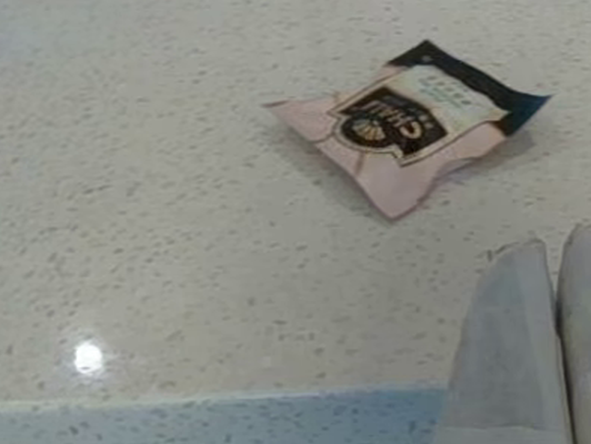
### Estimate depth: the spot at pixel (284, 131). Give it in cm. Answer in JSON.
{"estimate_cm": 41.5}

### Find the depth of the spot at pixel (9, 178). Give it in cm. Answer in JSON.
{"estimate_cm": 41.0}

### Depth estimate for the sachet at (405, 124), please. Give it in cm. Answer in JSON.
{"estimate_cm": 38.9}

### distance camera the spot at pixel (254, 173)
Give it in cm. Answer in JSON.
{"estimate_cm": 39.4}

### Camera-to-spot at pixel (459, 167) range (cm)? Answer in JSON.
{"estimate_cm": 38.2}

### Tell me the distance between the camera and the spot at pixel (370, 315). Give it in cm. Answer in JSON.
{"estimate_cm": 32.4}

### Work out how far the spot at pixel (128, 160) is from the camera's viewpoint. Give it in cm. Answer in JSON.
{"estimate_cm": 41.0}

### If you stretched a string from the sachet at (405, 124) straight to the spot at pixel (284, 131), how long would it be (cm)? Answer in JSON.
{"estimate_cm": 5.3}

